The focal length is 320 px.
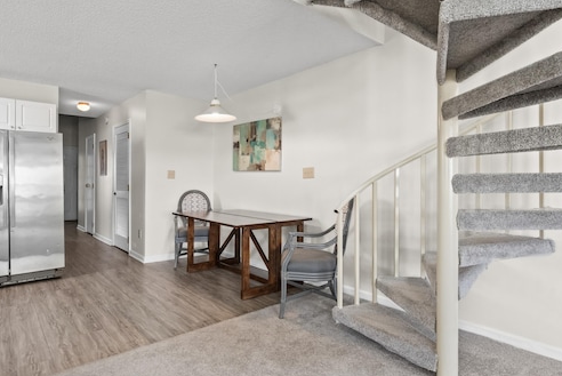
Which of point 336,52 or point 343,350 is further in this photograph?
point 336,52

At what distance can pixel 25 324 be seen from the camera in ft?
8.13

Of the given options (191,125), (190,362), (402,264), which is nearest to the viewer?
(190,362)

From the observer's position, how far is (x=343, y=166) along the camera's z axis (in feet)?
11.3

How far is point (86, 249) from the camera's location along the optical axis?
5112 millimetres

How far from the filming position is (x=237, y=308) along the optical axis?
297cm

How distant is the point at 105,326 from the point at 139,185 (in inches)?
95.7

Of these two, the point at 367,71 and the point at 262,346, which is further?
the point at 367,71

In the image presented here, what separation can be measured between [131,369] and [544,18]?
268 cm

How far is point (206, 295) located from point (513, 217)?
2.63 m

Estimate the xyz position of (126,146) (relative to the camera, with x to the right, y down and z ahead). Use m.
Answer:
(-2.51, -0.67, 4.98)

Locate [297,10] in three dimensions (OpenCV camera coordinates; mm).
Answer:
(113, -1306, 2373)

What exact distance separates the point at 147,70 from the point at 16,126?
1.68m

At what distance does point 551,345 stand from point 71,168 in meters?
9.07

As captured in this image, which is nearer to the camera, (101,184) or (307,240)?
(307,240)

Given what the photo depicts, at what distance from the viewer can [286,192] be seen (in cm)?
405

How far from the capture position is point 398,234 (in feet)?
9.08

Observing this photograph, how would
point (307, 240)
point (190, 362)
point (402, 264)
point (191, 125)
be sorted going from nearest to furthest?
point (190, 362) < point (402, 264) < point (307, 240) < point (191, 125)

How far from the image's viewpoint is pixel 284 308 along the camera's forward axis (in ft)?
9.21

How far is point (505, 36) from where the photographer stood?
1.53 meters

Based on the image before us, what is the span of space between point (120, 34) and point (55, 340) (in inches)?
97.4

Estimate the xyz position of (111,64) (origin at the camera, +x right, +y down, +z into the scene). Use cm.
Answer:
(-185, -134, 331)

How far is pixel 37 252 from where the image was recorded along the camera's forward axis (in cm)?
353
